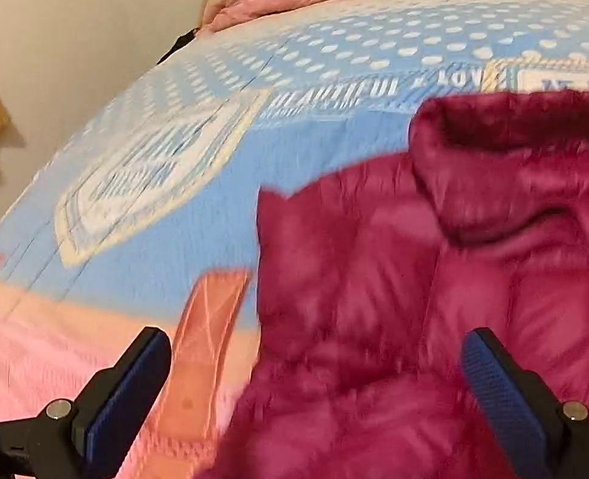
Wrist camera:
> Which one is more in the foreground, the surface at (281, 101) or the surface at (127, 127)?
surface at (281, 101)
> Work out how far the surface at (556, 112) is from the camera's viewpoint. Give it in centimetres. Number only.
21.4
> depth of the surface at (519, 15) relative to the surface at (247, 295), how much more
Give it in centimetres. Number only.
24.8
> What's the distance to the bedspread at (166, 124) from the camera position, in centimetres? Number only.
55.7
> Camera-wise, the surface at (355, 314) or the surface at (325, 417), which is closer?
surface at (325, 417)
